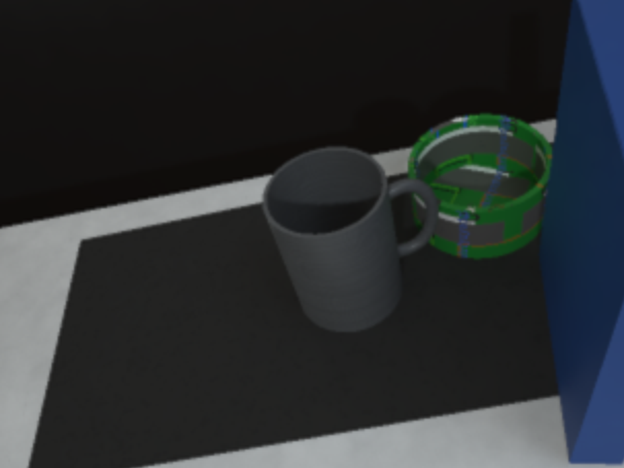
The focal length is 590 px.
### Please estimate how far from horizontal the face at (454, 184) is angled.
about 1 degree

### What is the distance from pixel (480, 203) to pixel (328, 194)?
about 0.145 m

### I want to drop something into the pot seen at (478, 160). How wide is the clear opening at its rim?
about 0.105 m

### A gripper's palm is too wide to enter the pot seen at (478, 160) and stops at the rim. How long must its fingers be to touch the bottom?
about 0.053 m

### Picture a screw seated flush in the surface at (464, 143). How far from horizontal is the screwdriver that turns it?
about 0 degrees

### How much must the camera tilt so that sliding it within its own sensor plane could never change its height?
about 44 degrees

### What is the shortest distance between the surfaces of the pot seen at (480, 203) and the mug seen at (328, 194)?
about 0.006 m

